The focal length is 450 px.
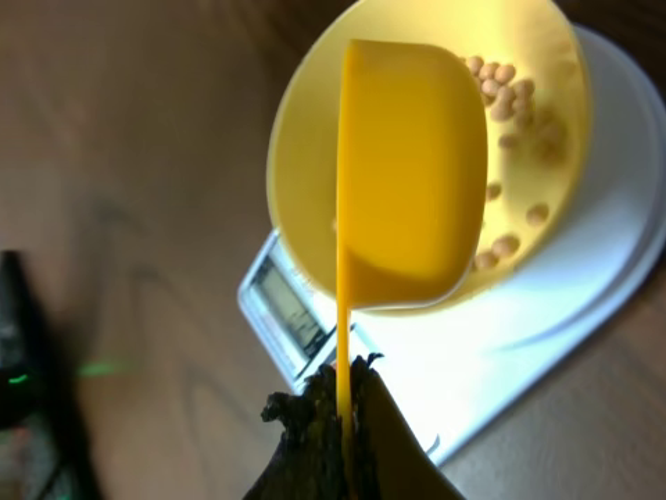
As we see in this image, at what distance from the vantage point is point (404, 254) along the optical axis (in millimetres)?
87

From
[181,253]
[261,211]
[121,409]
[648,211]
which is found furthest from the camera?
[121,409]

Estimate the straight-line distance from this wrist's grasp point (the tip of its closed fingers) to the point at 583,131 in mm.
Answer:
94

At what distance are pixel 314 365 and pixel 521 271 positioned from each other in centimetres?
12.7

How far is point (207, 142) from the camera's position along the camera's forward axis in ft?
1.160

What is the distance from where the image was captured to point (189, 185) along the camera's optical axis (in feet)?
1.188

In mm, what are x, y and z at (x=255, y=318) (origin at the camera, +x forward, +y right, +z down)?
(280, -48, 43)

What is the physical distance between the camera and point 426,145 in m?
0.085

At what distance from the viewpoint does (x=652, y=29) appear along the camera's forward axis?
7.14 inches

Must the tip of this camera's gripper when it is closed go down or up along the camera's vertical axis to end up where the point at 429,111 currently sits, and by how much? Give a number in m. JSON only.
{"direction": "up", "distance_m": 0.061}

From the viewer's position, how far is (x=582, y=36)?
16.6cm

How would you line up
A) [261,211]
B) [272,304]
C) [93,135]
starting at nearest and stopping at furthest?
[272,304]
[261,211]
[93,135]

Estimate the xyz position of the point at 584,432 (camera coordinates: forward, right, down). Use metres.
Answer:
(0.182, 0.103, 0.074)

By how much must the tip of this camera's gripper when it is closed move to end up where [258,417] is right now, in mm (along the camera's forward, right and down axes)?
(197, -48, 74)

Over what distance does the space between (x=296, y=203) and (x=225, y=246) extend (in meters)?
0.152

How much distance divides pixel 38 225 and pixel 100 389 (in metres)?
0.247

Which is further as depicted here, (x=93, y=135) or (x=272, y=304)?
(x=93, y=135)

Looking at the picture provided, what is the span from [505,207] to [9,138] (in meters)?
0.723

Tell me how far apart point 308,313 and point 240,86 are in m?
0.187

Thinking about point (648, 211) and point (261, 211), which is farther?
point (261, 211)

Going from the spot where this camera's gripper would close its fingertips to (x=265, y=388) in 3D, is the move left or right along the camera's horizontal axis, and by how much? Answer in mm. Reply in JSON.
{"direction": "left", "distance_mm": 43}

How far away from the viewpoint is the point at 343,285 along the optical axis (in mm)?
87

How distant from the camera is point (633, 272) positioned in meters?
0.157

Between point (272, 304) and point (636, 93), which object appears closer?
point (636, 93)

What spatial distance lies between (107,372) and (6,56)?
1.872 feet

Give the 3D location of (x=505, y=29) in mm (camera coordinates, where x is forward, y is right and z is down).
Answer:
(152, 59, -75)

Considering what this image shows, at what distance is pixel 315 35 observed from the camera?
294 mm
